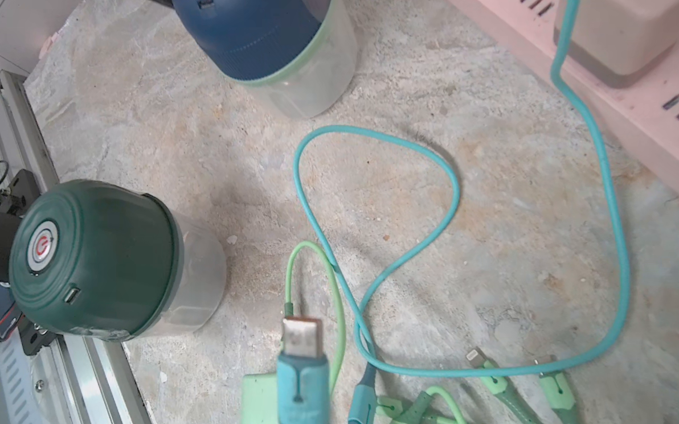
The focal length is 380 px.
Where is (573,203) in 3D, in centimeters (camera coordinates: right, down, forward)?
(11.8, -0.3, 21.0)

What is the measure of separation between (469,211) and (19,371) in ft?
1.386

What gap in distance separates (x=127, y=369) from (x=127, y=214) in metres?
0.168

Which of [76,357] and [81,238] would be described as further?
[76,357]

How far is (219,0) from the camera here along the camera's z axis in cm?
18.6

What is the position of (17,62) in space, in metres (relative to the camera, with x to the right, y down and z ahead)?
(-0.478, -0.207, 0.528)

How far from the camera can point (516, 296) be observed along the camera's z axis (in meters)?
0.208

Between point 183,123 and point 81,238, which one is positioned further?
point 183,123

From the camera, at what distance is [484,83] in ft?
0.803

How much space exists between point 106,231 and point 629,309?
25.8 centimetres

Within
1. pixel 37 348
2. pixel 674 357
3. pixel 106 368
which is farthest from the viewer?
pixel 37 348

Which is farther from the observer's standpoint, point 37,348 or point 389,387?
point 37,348

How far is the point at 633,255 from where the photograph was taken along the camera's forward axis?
0.196 metres

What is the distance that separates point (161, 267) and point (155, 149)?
0.565 ft

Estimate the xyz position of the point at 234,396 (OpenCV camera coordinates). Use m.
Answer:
(-0.072, 0.117, 0.250)

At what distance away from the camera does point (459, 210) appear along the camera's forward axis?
23.0 centimetres

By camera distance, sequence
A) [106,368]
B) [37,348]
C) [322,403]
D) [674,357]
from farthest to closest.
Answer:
[37,348]
[106,368]
[674,357]
[322,403]

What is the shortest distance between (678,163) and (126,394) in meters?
0.364

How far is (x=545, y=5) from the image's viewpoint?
21.3 cm

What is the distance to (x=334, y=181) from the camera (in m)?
0.265

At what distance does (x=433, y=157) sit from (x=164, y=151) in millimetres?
240

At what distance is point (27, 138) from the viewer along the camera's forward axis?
44.1cm

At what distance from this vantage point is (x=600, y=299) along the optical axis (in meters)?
0.196
